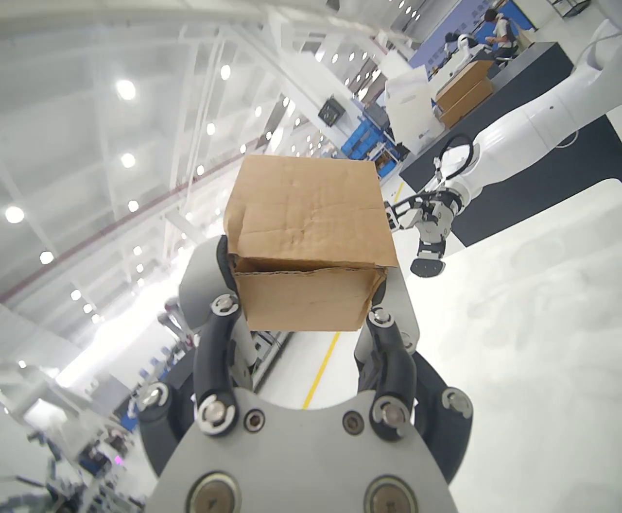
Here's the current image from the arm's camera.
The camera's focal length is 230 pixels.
Q1. narrower than 0.05 meters, the carton? (yes/no)
A1. No.

Q2. For this image, determine the depth of the carton. Report lengths in metres. Just the number.
A2. 0.10

